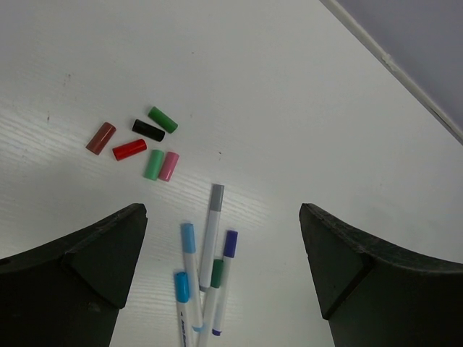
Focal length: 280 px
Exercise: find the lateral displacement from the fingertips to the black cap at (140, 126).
Looks like 8.4 cm left.
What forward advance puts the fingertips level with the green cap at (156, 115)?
About 14.5 cm, forward only.
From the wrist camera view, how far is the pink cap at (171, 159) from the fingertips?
Around 15.8 cm, I'd say.
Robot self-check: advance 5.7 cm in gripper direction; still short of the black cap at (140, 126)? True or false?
True
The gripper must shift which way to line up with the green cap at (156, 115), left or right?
Should be left.
